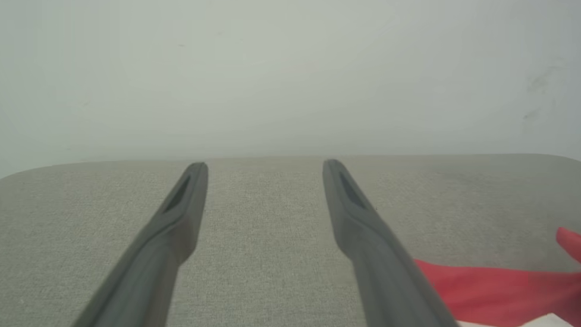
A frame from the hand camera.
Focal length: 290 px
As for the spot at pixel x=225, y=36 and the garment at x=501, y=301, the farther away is the spot at pixel x=225, y=36.
